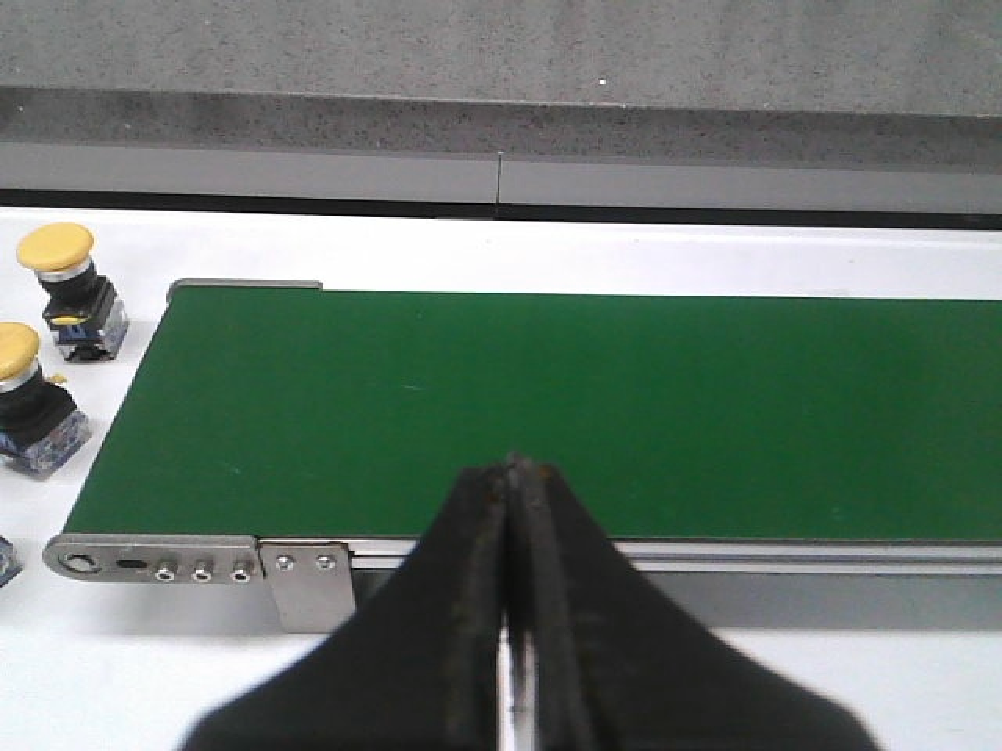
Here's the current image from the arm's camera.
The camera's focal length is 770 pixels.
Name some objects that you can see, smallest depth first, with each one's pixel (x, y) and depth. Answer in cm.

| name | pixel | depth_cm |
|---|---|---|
| green metal box | [711, 434] | 34.2 |
| bottle with yellow cap | [10, 565] | 35.2 |
| bottle with yellow cap | [41, 424] | 38.3 |
| bottle with yellow cap | [85, 315] | 43.4 |

